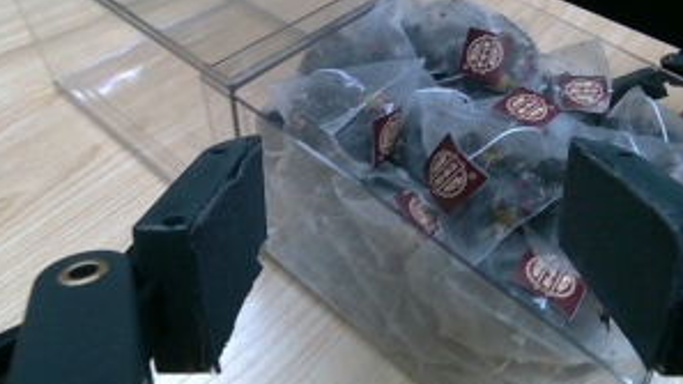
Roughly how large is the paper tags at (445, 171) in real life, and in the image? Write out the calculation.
Physical span ≈ 1.7 cm
Edges: (432, 155), (466, 196)
Span in the image = √((466 − 432)² + (196 − 155)²) = 53 px
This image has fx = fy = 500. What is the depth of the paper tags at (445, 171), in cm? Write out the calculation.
Depth = focal length × physical span ÷ span in the image = 500 × 1.7 ÷ 53 = 16.0 cm
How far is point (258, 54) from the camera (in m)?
0.181
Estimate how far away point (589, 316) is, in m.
0.143
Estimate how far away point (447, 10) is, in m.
0.226
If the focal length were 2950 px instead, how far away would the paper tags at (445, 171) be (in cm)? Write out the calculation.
Depth = focal length × physical span ÷ span in the image = 2950 × 1.7 ÷ 53 = 94.6 cm
